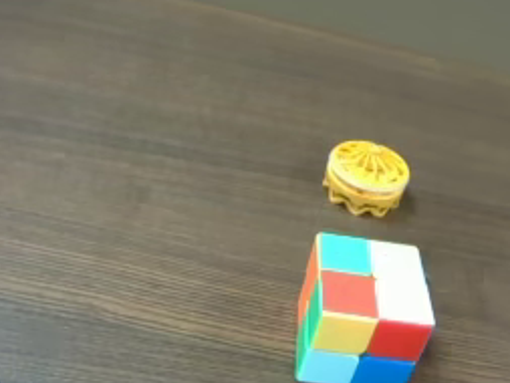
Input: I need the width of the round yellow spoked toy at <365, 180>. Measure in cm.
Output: 4.8
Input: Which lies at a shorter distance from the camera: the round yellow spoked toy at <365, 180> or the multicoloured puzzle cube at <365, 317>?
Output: multicoloured puzzle cube
